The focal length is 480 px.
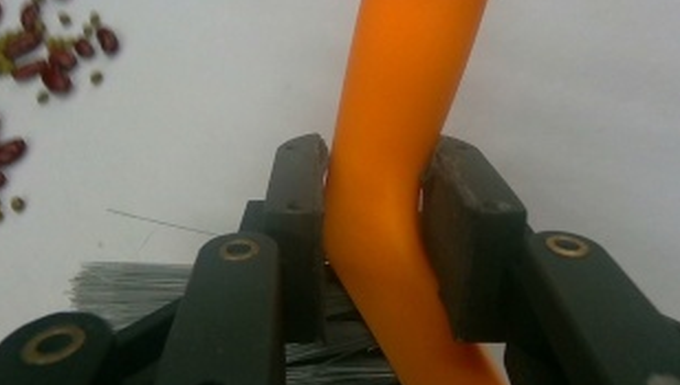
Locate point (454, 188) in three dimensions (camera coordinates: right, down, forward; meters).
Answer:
(0.019, -0.001, 0.081)

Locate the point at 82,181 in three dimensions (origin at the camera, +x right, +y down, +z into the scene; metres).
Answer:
(-0.091, -0.004, 0.168)

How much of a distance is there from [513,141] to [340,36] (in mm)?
75

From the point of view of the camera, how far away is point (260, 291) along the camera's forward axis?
63 millimetres

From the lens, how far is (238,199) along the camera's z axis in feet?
0.514

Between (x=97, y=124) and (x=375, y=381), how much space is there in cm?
13.7

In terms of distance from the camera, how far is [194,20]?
19.3 centimetres

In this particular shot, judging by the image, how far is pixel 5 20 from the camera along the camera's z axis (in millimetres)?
207

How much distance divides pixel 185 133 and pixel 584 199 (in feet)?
0.436

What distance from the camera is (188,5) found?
197 mm

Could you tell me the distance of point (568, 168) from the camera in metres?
0.147

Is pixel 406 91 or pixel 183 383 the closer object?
pixel 183 383

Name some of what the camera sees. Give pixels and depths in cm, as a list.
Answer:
- grey-bristled brush (417,82): 8.1 cm

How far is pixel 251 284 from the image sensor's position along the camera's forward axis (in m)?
0.064

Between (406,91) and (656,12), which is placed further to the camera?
(656,12)

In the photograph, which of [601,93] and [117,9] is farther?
[117,9]

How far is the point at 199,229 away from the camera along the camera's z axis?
15.4 cm

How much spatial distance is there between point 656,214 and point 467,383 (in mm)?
86
